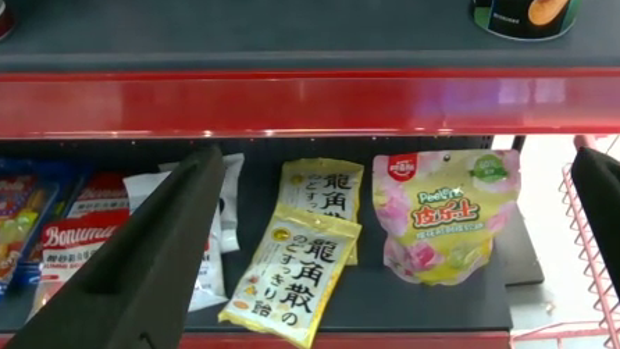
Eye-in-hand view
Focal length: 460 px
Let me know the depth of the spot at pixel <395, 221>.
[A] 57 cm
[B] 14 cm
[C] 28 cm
A
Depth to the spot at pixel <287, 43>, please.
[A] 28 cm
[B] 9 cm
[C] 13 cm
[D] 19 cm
A
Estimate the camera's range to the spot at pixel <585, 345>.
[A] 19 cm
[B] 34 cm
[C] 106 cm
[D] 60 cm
C
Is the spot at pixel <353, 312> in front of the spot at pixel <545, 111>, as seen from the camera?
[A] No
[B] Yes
A
